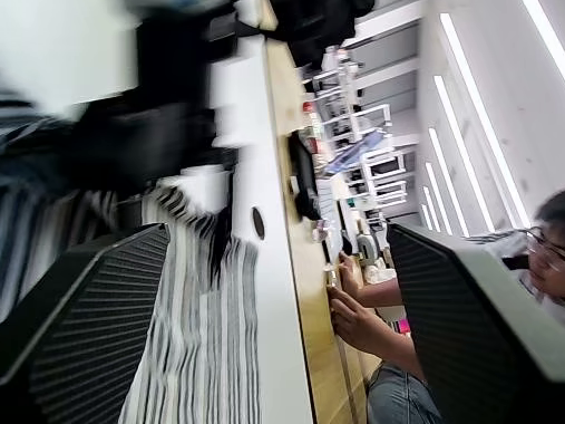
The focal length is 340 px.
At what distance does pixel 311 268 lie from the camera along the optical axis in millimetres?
695

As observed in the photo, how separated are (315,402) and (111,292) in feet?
1.76

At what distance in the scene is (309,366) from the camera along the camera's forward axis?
532 millimetres

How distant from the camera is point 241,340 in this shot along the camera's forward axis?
34.3 cm

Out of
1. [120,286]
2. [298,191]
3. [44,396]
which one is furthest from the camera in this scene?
[298,191]

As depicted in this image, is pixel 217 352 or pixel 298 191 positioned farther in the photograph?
pixel 298 191

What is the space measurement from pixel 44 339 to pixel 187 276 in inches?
9.25

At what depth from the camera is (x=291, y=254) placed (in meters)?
0.59

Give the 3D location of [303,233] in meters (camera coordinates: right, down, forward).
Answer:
(0.044, 0.045, 0.705)

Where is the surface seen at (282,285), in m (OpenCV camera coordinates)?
(0.000, 0.108, 0.501)

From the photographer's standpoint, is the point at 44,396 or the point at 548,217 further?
the point at 548,217

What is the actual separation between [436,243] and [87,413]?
0.260ft

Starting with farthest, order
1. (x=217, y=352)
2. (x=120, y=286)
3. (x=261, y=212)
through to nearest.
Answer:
(x=261, y=212) > (x=217, y=352) > (x=120, y=286)

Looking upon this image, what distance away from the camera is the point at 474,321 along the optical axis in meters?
0.06

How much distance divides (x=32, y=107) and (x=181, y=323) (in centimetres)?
17.2

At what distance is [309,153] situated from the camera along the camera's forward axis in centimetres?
80.0

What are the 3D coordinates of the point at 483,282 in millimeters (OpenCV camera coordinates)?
(37, 13, 63)

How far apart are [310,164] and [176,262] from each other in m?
0.56

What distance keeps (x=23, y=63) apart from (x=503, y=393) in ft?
0.87

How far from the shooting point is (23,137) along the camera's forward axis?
0.17 meters

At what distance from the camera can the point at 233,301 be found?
0.35 metres

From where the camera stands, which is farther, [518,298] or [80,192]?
[80,192]

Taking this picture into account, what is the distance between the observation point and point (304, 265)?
656 millimetres
